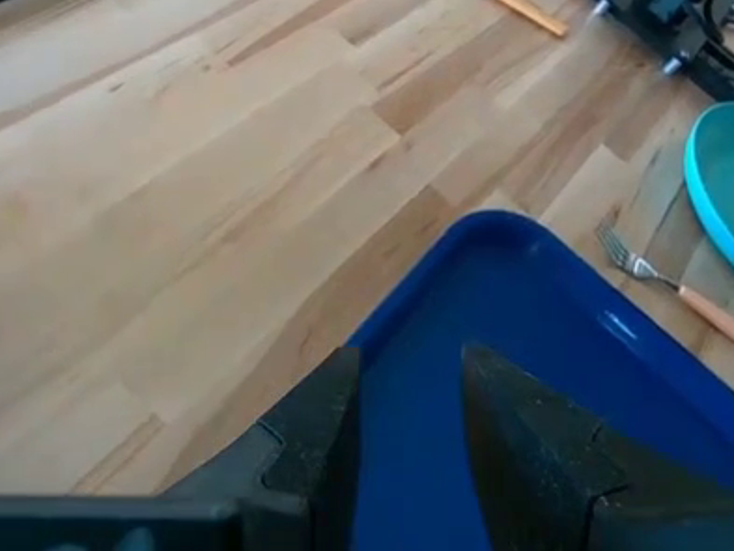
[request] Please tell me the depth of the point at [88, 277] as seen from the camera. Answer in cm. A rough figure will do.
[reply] 38
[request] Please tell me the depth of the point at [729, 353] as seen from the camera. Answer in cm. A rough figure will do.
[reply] 53
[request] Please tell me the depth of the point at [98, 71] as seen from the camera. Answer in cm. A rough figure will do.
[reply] 45
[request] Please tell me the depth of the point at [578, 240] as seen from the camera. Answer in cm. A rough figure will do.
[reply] 53
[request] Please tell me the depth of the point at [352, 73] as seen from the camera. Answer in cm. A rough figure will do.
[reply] 53
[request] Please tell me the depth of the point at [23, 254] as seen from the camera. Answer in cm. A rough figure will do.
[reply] 37
